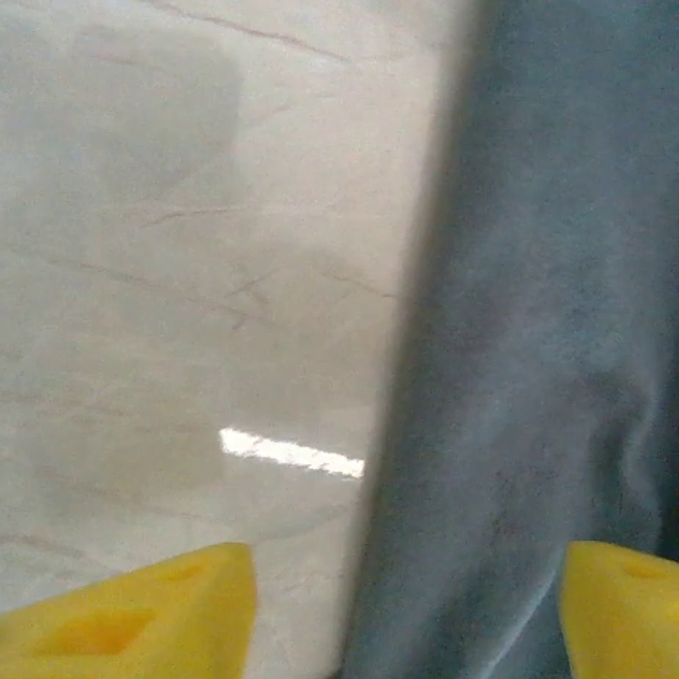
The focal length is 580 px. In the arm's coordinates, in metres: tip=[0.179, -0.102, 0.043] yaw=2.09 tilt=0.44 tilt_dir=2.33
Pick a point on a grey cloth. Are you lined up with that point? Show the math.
Grey cloth: at (651, 150)
Where the gripper would land: (349, 488)
Gap right in the image ≈ 0.065 m
Gap up in the image ≈ 0.064 m
Image right, in the arm's axes = (cos(yaw), sin(yaw)) = (cos(2.09), sin(2.09)) = (-0.496, 0.868)
Image up, in the arm's axes = (-sin(yaw), cos(yaw)) = (-0.868, -0.496)
Move = gap right × image right + gap up × image up = 0.065 × (-0.496, 0.868) + 0.064 × (-0.868, -0.496) = (-0.088, 0.025) m
Goal = tip + move = (0.179, -0.102) + (-0.088, 0.025) = (0.091, -0.077) m
Distance to move = √((-0.088)² + 0.025²) = 0.091 m
Lined up (within 0.02 m)? 0.091 ≥ 0.02, so no
